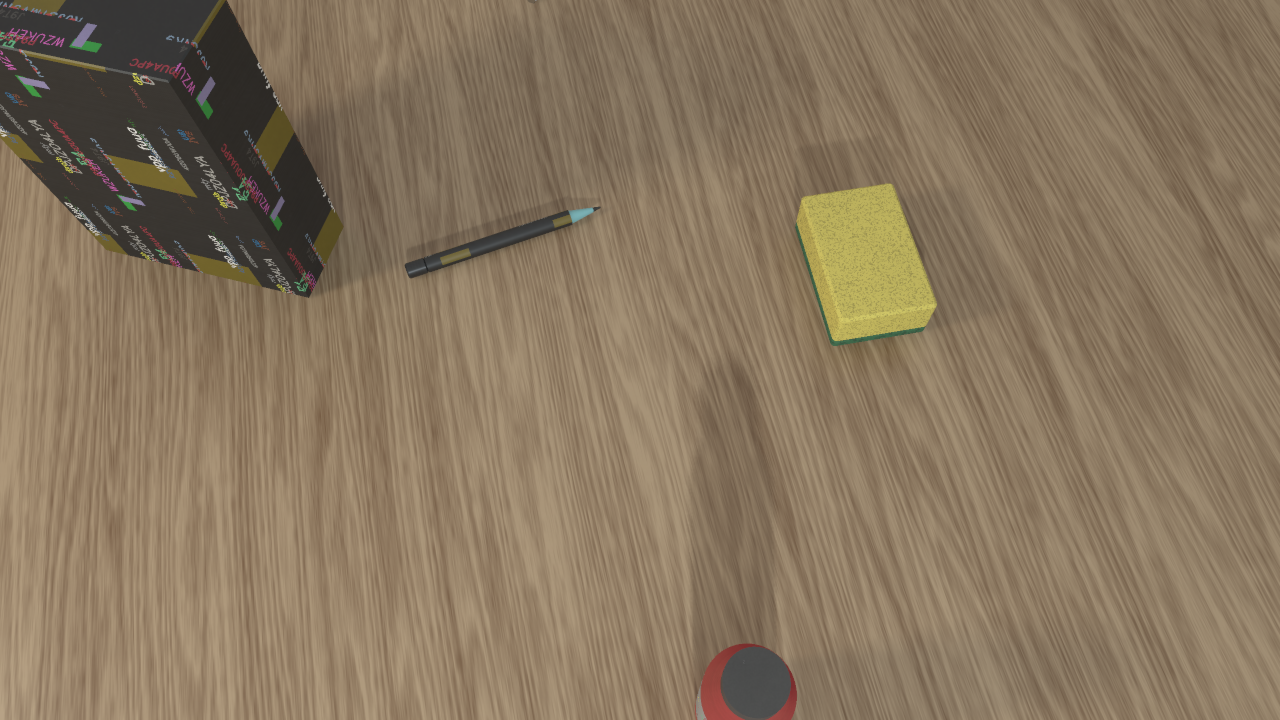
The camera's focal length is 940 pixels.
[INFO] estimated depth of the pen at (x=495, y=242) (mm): 643
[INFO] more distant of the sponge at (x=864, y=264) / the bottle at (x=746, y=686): sponge
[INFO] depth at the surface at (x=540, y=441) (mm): 588
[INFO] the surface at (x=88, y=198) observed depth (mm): 590
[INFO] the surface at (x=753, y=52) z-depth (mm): 730
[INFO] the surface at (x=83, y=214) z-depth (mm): 613
